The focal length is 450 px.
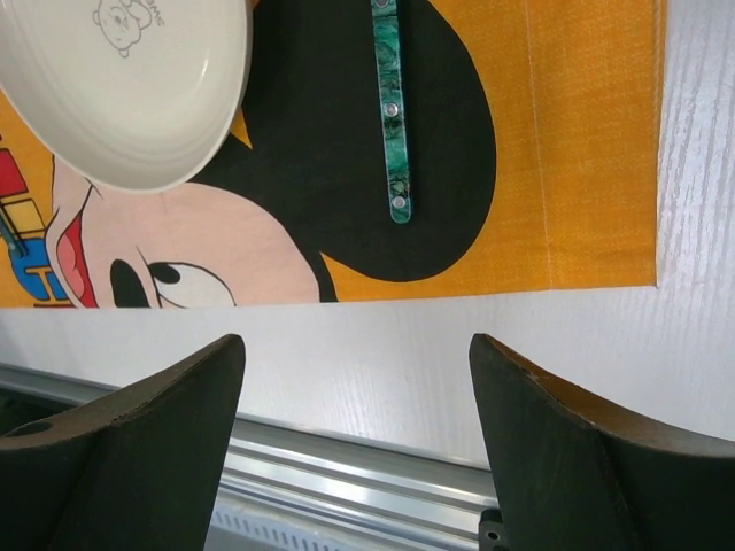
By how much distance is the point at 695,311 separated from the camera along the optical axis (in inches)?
8.15

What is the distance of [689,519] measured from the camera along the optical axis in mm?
54

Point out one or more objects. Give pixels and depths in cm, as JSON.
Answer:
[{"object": "green marbled-handled metal spoon", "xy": [391, 115], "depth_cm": 21.8}]

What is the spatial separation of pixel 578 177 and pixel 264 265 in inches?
7.42

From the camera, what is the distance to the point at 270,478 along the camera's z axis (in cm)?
38.9

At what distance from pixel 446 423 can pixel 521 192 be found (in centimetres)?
15.6

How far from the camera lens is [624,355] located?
228 millimetres

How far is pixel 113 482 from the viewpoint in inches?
2.78

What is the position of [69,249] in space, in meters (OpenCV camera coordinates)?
(-0.243, -0.024, 0.363)

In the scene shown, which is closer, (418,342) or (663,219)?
(663,219)

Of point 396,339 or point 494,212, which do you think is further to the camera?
point 396,339

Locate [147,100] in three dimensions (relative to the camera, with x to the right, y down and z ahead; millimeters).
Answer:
(-133, -109, 271)

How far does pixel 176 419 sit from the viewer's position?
93mm

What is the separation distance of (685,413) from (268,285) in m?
0.248

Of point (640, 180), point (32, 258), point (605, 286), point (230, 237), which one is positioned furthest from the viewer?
point (32, 258)

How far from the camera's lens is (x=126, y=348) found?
0.390 m

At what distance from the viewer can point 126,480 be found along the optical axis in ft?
0.245

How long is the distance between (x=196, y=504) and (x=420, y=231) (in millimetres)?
171
